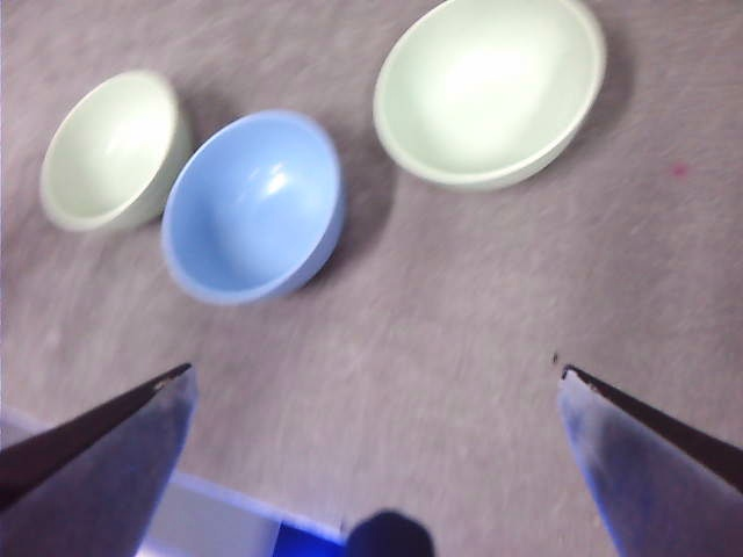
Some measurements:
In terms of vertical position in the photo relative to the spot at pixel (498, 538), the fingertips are further up.
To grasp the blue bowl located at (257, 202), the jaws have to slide left.
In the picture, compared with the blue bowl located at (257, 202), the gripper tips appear lower.
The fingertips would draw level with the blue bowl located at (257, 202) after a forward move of 29.5 cm.
